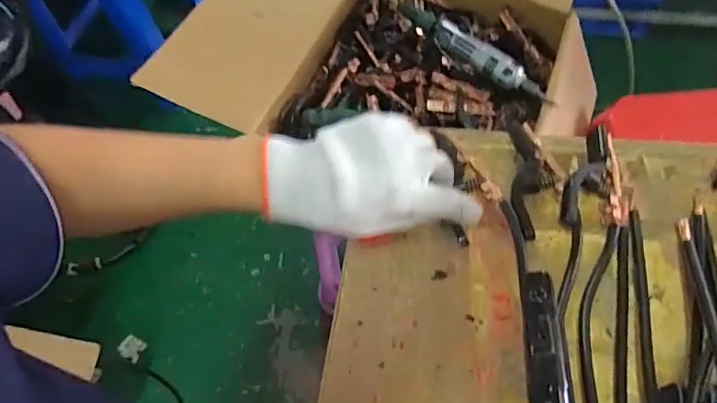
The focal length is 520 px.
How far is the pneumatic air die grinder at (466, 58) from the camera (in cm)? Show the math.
Opposite edges: (400, 12), (547, 97)
Real size ≈ 24.9 cm
Apparent size = sqrt((547 - 400)^2 + (97 - 12)^2) = 170 px
Depth = focal length * real size / apparent size = 520 * 24.9 / 170 = 76.2 cm
